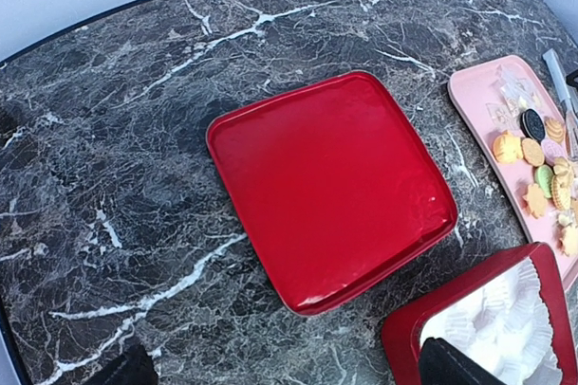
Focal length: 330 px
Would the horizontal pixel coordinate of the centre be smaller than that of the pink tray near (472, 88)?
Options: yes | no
yes
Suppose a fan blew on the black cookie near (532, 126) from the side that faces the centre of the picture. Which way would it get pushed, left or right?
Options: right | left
right
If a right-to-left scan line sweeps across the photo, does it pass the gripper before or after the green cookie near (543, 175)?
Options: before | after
after
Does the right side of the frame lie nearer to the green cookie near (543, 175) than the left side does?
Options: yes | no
yes
